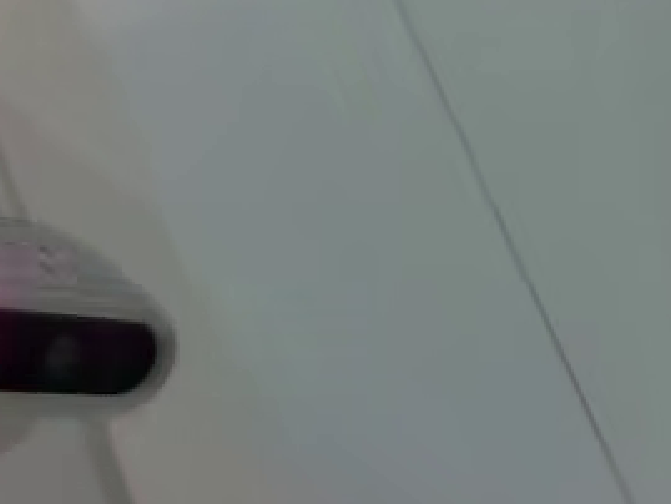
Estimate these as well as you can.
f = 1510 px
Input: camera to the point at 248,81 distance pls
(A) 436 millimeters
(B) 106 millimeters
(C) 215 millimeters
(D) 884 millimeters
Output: D
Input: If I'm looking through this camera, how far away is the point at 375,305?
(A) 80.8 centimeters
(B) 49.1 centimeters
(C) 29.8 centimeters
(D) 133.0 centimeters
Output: A
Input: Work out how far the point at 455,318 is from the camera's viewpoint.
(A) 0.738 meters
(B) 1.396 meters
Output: A
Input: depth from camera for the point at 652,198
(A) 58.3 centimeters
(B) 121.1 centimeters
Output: A
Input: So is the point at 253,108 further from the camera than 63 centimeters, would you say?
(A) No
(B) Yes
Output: B
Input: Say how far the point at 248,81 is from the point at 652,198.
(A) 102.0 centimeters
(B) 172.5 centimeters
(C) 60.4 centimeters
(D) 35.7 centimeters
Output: D
